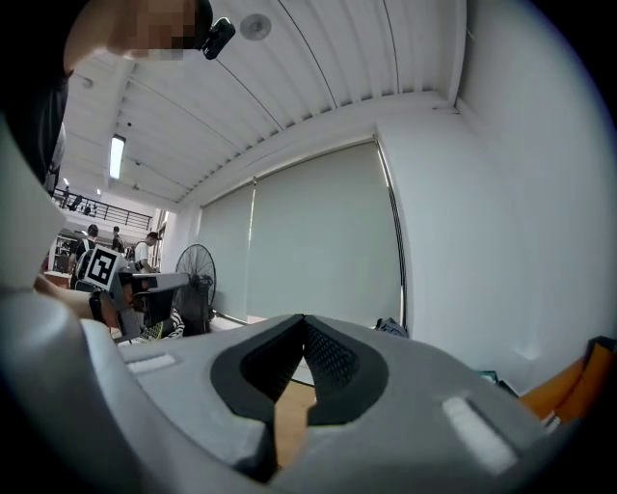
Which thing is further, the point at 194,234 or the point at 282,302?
the point at 194,234

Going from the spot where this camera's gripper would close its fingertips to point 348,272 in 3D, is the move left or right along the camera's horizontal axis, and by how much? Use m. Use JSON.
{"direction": "right", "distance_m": 0.349}

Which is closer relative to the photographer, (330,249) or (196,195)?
(330,249)

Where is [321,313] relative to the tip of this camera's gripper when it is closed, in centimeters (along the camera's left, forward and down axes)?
(-12.8, 112.8, 53.7)

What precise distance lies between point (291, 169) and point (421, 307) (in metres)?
1.836

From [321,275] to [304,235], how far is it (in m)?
0.419

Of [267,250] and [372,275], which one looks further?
[267,250]

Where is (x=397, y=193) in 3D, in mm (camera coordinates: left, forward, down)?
(-684, 969, -413)

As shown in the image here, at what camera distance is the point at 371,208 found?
3.880 ft

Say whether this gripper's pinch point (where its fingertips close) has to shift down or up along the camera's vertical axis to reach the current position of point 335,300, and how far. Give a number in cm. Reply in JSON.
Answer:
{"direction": "down", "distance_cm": 40.8}

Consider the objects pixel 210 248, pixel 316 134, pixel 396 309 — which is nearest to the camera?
pixel 396 309

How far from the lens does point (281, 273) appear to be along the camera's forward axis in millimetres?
1463

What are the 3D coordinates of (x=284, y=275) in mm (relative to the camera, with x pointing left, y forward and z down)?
(235, 1443, 284)

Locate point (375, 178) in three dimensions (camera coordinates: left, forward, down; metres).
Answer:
(-0.622, 1.194, -0.641)

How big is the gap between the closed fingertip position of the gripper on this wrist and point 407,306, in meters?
1.158

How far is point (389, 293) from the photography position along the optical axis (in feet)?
3.394

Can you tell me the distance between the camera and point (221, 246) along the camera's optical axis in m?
1.972

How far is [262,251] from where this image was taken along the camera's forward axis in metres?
1.607

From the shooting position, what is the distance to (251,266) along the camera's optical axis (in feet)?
5.428

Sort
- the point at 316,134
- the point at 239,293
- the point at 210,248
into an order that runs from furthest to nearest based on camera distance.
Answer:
the point at 210,248
the point at 239,293
the point at 316,134

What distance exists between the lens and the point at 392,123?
97.4cm

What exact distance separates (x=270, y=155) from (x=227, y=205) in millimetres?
1067

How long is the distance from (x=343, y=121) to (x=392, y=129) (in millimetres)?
509

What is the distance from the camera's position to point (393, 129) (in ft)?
3.179

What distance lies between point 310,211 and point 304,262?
1.674 feet

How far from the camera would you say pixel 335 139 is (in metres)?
1.299

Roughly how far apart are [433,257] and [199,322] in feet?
6.802
